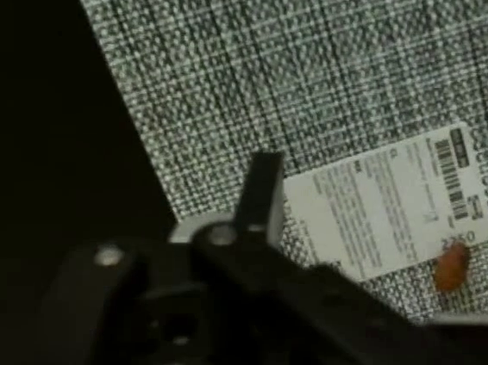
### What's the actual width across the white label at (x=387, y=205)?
2.5 inches

